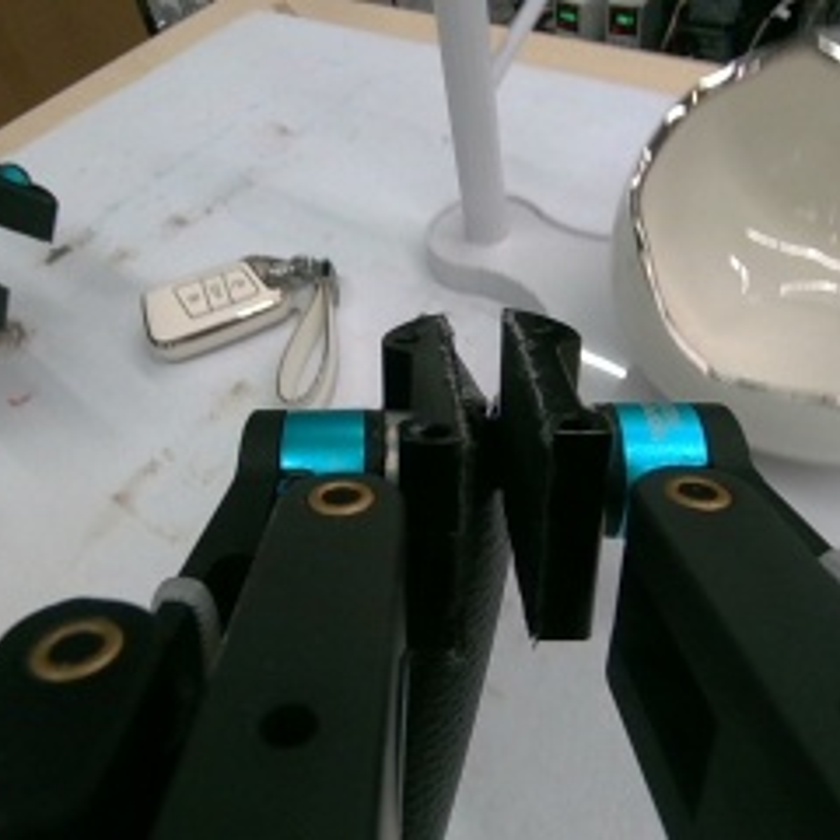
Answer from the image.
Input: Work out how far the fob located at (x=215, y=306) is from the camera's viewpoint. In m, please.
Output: 0.352
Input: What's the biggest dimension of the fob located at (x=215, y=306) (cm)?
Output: 5.9
